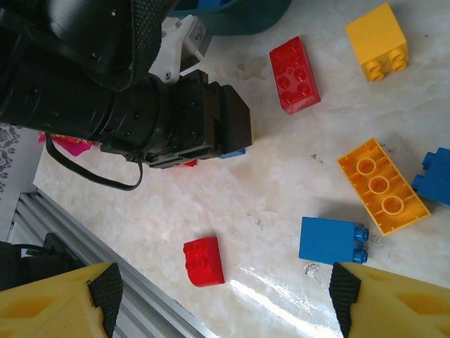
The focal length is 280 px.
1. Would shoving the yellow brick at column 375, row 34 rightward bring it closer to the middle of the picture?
no
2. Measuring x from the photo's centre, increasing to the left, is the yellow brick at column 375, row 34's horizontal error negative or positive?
negative
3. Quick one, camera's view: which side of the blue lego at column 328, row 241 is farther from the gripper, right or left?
right
